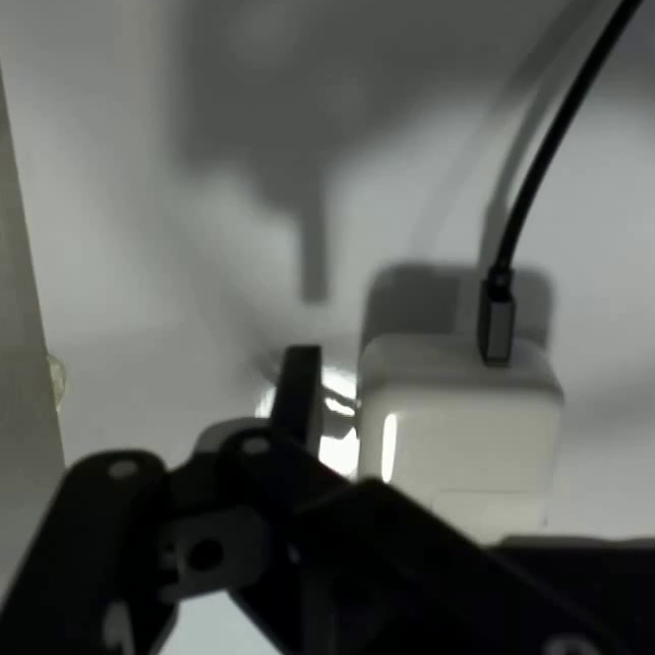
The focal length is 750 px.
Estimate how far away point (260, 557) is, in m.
0.12
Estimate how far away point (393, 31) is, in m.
0.16
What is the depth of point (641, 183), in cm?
17.4
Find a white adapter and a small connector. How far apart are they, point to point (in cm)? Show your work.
White adapter: pixel (460, 417), depth ~ 15.8 cm
Small connector: pixel (496, 307), depth ~ 16.1 cm
Gap in the image plane ~ 2.5 cm
Depth gap = 16.1 - 15.8 = 0.3 cm
Distance = sqrt(gap in the image plane**2 + depth gap**2) = sqrt(2.5**2 + 0.3**2) = 2.5 cm
